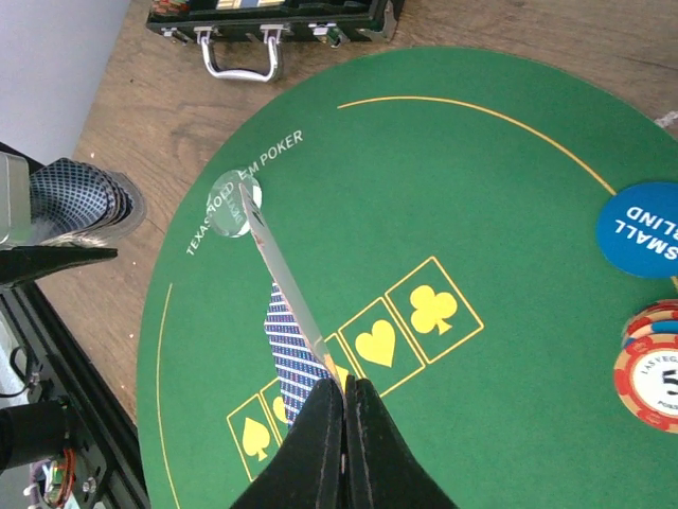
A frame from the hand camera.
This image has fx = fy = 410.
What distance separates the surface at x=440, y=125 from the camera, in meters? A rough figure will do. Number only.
0.28
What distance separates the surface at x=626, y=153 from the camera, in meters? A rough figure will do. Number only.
0.22
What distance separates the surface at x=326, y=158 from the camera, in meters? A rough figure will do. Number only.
0.33
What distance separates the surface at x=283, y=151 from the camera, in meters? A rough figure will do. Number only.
0.35
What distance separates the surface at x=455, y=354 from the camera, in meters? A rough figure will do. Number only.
0.25
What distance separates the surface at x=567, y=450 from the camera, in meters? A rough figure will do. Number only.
0.22
